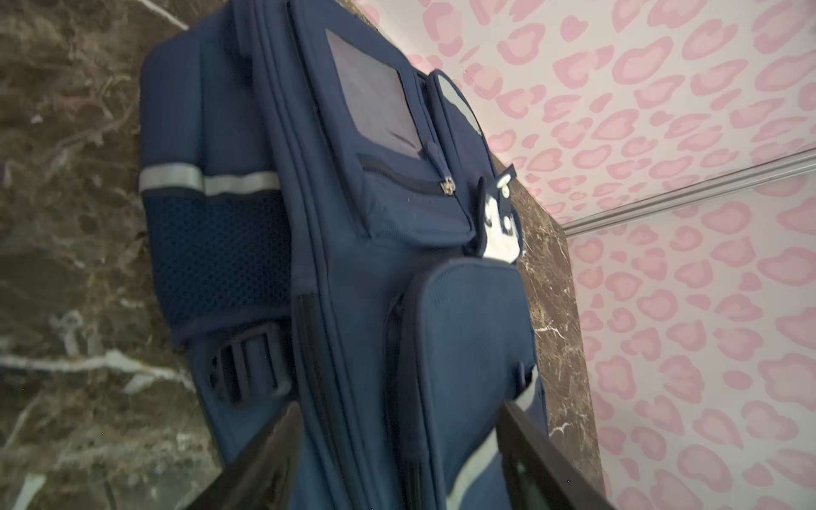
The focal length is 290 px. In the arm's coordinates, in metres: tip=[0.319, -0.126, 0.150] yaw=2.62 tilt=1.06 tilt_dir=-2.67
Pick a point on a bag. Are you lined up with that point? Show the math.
Bag: at (347, 303)
Where the gripper would land if lowered straight down: (335, 410)
Gap right in the image ≈ 0.000 m
Gap up in the image ≈ 0.040 m
Image right, in the arm's axes = (cos(yaw), sin(yaw)) = (cos(2.62), sin(2.62)) = (-0.867, 0.498)
Image up, in the arm's axes = (-sin(yaw), cos(yaw)) = (-0.498, -0.867)
Move = gap right × image right + gap up × image up = 0.000 × (-0.867, 0.498) + 0.040 × (-0.498, -0.867) = (-0.020, -0.035) m
Target = tip + move = (0.319, -0.126) + (-0.020, -0.035) = (0.299, -0.161) m
Length of the move = √((-0.020)² + (-0.035)²) = 0.040 m
Lined up (within 0.02 m)? 0.040 ≥ 0.02, so no
